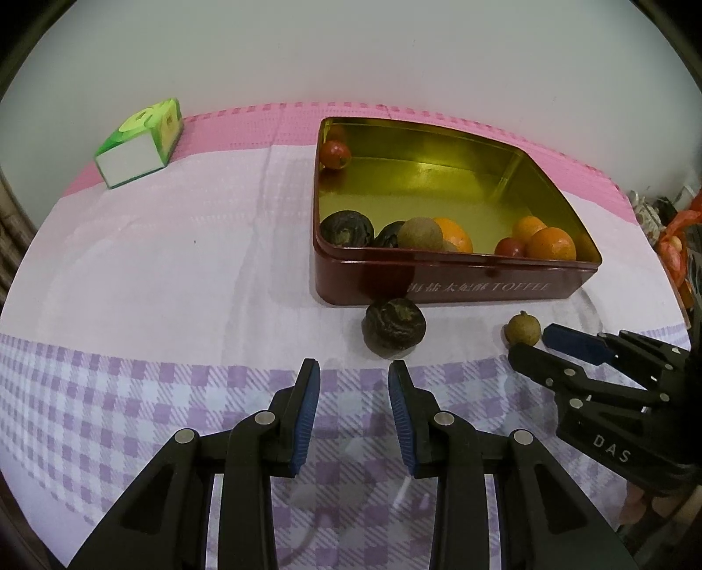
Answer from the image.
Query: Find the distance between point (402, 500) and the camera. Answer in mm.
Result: Depth: 111 millimeters.
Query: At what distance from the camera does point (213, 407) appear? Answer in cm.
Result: 12.7 centimeters.
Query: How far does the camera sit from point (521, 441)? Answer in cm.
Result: It's 6.0 centimeters away.
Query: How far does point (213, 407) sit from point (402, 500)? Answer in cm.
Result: Roughly 11.5 centimeters in a straight line.
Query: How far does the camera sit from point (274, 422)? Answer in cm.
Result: It's about 7.6 centimeters away.
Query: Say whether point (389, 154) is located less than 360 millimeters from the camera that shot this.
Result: Yes
